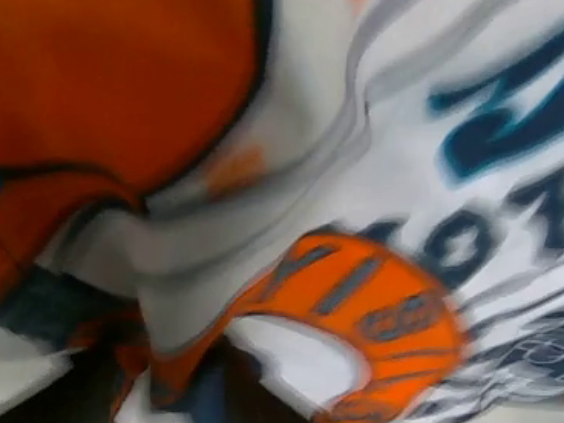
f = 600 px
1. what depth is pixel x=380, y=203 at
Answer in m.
0.118 m
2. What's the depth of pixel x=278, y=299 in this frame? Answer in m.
0.132 m
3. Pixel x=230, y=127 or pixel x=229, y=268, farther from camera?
pixel x=229, y=268
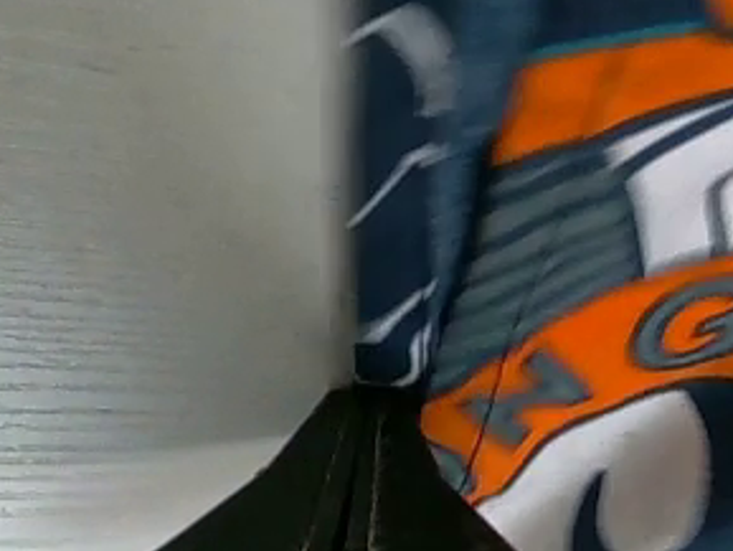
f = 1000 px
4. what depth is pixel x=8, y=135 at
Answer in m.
0.097 m
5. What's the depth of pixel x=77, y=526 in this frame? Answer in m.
0.158 m
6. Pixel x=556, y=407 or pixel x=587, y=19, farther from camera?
pixel x=556, y=407
